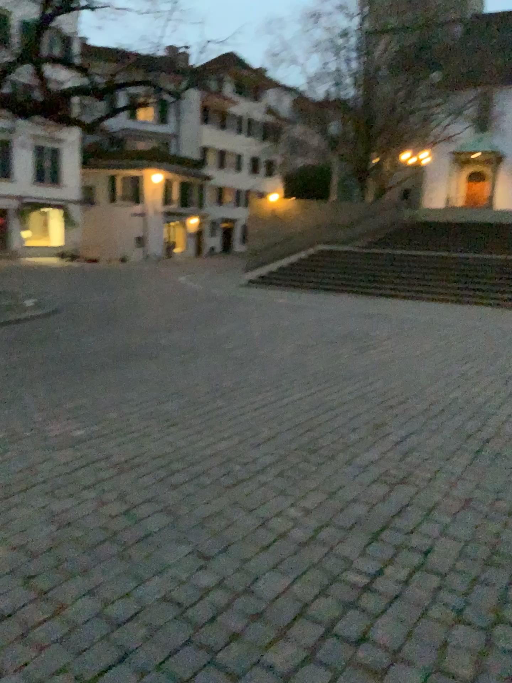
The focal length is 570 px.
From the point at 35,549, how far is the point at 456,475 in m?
2.43

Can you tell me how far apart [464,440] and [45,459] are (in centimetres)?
291

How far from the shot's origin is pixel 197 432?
4.19 m

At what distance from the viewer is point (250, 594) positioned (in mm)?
2213

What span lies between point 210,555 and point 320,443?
5.52 ft

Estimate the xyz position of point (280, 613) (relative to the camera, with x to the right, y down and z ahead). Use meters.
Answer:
(0.09, 1.03, 2.11)

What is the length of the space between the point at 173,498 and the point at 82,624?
105 cm

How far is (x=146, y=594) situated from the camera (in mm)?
2189

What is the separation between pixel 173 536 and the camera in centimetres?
264

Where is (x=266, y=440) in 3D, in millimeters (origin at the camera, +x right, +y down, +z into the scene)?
(83, 756, 4059)

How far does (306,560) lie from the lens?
2.47m

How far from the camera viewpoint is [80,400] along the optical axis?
4867 millimetres

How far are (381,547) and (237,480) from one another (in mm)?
996

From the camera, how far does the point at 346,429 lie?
14.3 feet

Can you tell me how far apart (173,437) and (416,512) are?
1787 millimetres

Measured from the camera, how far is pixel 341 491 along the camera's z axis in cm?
322

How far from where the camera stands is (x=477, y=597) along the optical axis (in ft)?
7.37

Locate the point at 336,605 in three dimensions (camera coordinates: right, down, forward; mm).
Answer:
(308, 1033, 2168)
